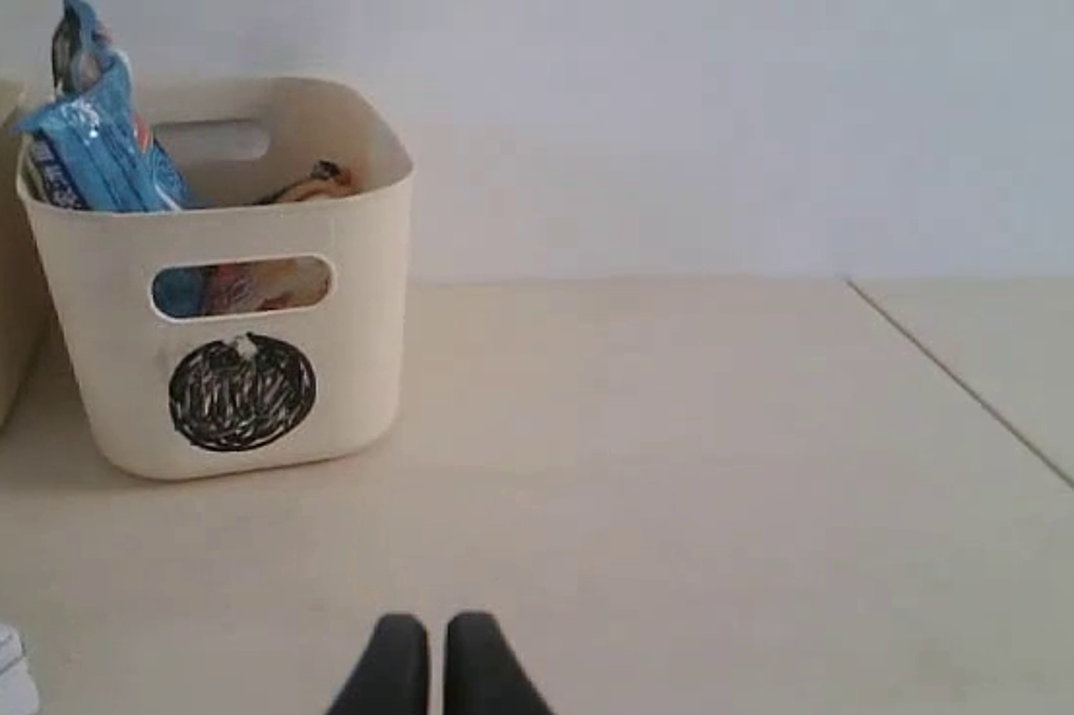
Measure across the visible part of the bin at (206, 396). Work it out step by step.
Actual size ~ 15.9 cm
Edge pixels: (52, 299), (407, 248)
Size in the image = sqrt((407 - 52)**2 + (299 - 248)**2) = 359 px
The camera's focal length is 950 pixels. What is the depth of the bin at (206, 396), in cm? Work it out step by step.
Depth = focal length * actual size / size in the image = 950 * 15.9 / 359 = 42.1 cm
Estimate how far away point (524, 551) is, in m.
0.436
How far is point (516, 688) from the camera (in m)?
0.096
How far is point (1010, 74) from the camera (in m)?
0.627
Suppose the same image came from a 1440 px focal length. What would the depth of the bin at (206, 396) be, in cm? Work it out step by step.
Depth = focal length * actual size / size in the image = 1440 * 15.9 / 359 = 63.8 cm
